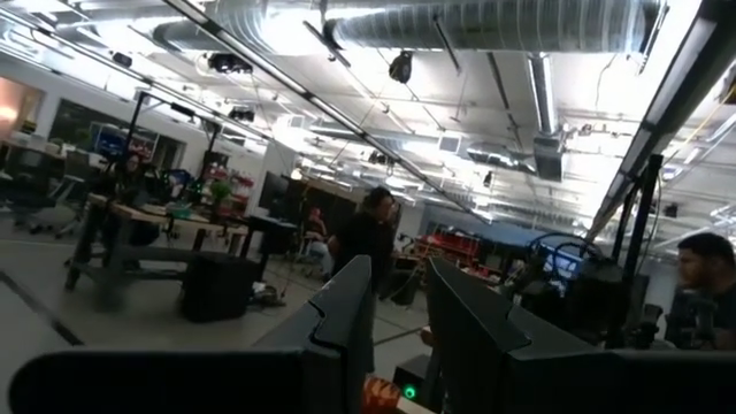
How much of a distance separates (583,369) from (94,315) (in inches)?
150.50

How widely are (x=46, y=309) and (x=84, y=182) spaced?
2.563m

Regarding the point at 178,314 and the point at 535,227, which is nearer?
the point at 178,314

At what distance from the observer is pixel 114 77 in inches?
204.80

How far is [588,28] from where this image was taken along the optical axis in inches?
79.80

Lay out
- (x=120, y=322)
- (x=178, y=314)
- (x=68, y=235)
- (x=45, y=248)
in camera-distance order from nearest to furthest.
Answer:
(x=120, y=322) < (x=178, y=314) < (x=45, y=248) < (x=68, y=235)

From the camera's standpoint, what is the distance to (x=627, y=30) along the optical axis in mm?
1956

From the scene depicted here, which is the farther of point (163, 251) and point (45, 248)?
point (45, 248)

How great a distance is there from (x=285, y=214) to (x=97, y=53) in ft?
11.053

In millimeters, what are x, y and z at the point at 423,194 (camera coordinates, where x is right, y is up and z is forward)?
(854, 247, 5959)

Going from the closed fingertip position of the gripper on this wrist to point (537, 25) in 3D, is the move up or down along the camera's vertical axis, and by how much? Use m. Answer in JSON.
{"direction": "up", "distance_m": 1.083}

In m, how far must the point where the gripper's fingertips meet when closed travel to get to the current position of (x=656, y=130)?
2.944

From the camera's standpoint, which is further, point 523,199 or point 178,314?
point 523,199

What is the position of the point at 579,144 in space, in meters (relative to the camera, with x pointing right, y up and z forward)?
(2.492, 0.789, 4.416)

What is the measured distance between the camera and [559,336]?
0.063m

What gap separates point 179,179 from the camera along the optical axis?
423.3cm

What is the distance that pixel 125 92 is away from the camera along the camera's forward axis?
17.273ft

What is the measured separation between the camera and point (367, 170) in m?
5.983

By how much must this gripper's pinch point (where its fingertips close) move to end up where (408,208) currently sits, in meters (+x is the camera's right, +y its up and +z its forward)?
(0.607, 0.046, 5.866)

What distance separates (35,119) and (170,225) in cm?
316.1

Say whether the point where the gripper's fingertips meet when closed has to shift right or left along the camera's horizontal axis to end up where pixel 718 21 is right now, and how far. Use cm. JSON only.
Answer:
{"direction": "right", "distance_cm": 136.6}

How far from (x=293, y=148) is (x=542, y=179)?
3760 mm

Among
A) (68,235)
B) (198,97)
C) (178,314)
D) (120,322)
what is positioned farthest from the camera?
(198,97)

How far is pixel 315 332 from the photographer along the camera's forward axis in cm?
6.3

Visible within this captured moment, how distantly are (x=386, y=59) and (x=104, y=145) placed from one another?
12.326 feet

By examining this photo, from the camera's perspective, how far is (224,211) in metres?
4.234

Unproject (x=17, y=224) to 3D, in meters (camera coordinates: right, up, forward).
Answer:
(-4.320, -0.177, 4.517)
